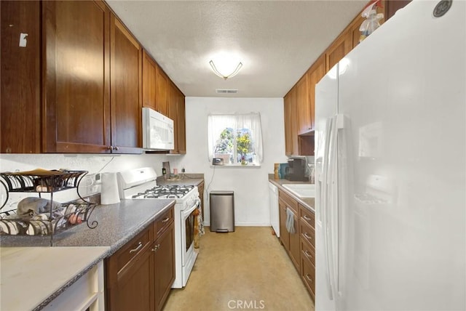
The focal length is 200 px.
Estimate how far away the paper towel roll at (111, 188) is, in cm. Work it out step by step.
Edge pixels: (108, 172), (110, 204)
Physical size ≈ 27.9 cm
Size in the image = √((110 - 108)² + (204 - 172)²) = 32 px
Distance = focal length × physical size / size in the image = 200 × 27.9 / 32 = 174.4 cm
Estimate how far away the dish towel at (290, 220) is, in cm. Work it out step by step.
Edge pixels: (288, 208), (290, 233)
Physical size ≈ 28.3 cm
Size in the image = √((290 - 288)² + (233 - 208)²) = 25 px
Distance = focal length × physical size / size in the image = 200 × 28.3 / 25 = 226.4 cm
